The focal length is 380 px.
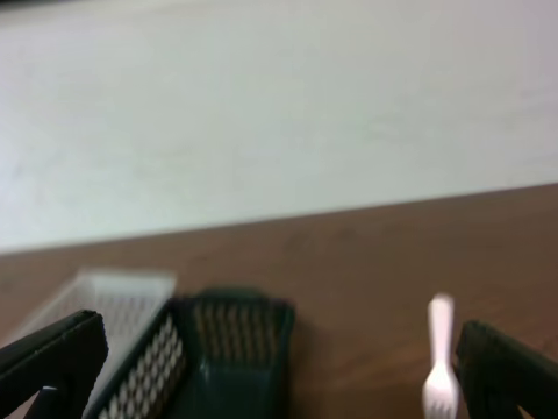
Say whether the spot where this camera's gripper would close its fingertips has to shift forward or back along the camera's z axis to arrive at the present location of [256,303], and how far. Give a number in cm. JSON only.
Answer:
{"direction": "forward", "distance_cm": 24.1}

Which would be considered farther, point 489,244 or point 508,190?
point 508,190

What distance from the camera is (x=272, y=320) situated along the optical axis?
1.109 feet

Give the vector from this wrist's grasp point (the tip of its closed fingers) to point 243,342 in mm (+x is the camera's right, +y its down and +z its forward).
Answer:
(-33, 93, 268)

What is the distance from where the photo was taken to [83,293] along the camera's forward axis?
1.277ft

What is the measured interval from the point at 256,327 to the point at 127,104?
0.393m

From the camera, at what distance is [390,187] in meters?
0.639

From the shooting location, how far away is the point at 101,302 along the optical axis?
0.397 metres

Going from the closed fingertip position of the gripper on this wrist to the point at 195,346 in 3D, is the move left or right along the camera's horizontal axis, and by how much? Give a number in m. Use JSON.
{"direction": "left", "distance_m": 0.082}

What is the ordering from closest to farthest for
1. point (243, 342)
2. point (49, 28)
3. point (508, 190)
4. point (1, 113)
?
1. point (243, 342)
2. point (49, 28)
3. point (1, 113)
4. point (508, 190)

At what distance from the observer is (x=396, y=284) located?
1.529 feet

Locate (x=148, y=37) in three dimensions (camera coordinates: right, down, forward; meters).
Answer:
(-0.179, -0.236, 0.514)

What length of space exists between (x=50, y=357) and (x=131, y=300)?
0.334 meters

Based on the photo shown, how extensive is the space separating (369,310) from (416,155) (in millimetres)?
297

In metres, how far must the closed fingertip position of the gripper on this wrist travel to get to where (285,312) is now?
0.239

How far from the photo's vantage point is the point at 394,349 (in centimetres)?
37.8

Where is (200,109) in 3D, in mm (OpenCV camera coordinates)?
(-117, -148, 562)

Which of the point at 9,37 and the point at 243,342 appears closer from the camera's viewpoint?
the point at 243,342

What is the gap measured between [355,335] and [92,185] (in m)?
0.476

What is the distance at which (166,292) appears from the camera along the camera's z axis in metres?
0.360

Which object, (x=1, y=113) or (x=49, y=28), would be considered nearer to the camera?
(x=49, y=28)

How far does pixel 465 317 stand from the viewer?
0.404 meters

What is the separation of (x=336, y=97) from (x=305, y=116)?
0.179ft

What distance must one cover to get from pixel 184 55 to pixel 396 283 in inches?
16.47

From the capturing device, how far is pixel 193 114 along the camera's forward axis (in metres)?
0.565

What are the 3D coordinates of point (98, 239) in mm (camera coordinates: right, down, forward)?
(-321, 53, 667)

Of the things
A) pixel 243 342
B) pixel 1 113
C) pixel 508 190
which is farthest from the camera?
pixel 508 190
